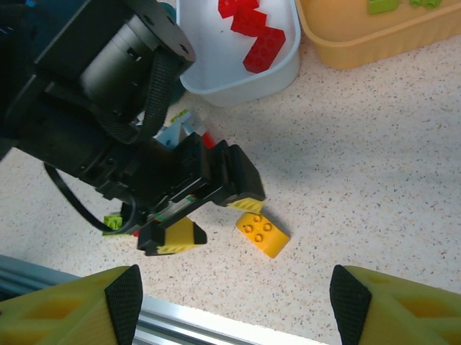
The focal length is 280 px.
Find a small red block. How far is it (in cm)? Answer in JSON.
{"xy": [261, 55], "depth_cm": 38.7}
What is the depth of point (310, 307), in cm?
30.1
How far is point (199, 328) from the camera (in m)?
0.343
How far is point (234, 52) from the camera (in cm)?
43.2
